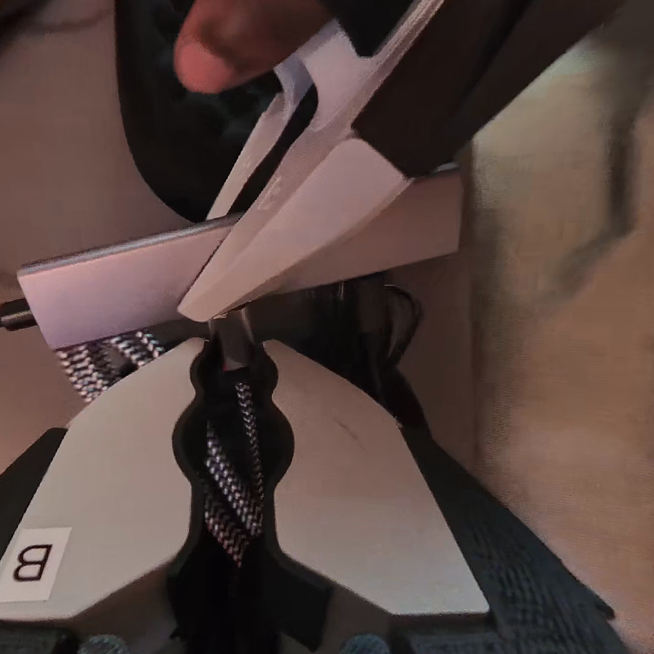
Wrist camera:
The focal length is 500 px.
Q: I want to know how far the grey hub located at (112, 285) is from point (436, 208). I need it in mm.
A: 79 mm
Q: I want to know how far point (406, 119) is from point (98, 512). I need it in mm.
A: 79 mm
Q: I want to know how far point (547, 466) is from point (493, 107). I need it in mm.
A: 161 mm
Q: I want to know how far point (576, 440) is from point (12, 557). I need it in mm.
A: 199 mm
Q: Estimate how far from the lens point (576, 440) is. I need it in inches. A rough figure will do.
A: 8 in
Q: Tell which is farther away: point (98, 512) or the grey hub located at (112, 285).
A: the grey hub located at (112, 285)
